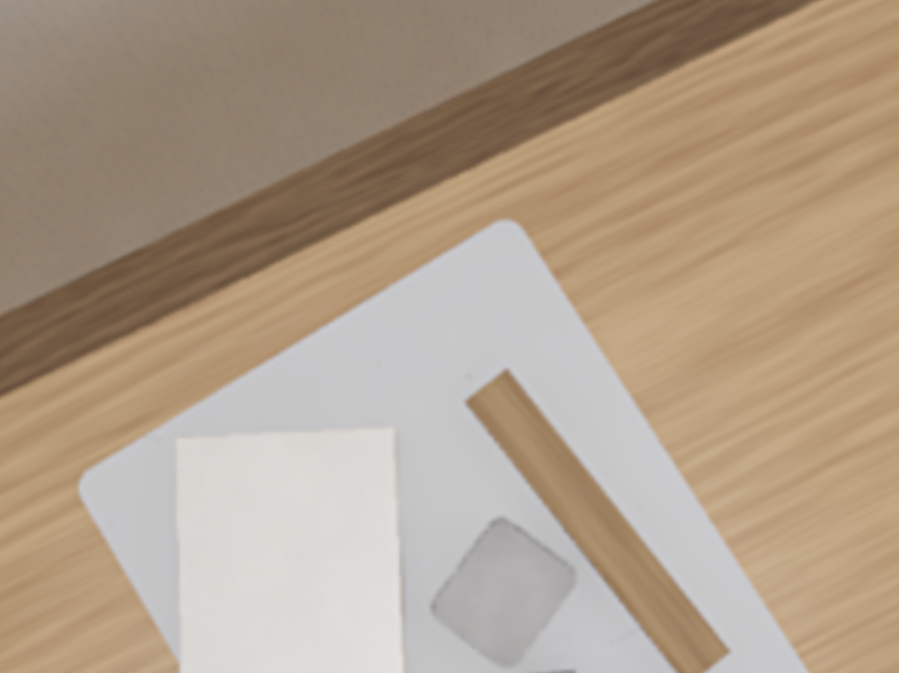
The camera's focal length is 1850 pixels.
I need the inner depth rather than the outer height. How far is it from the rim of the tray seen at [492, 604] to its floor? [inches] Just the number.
0.3
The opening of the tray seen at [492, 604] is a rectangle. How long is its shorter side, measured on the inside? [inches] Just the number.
2.2
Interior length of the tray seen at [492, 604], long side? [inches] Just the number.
2.5
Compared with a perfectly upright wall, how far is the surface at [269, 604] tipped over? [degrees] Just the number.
90
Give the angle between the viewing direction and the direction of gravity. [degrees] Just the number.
11
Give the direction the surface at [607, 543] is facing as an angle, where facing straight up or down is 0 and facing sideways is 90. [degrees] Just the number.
1
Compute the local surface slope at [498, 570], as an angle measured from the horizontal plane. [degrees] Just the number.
0
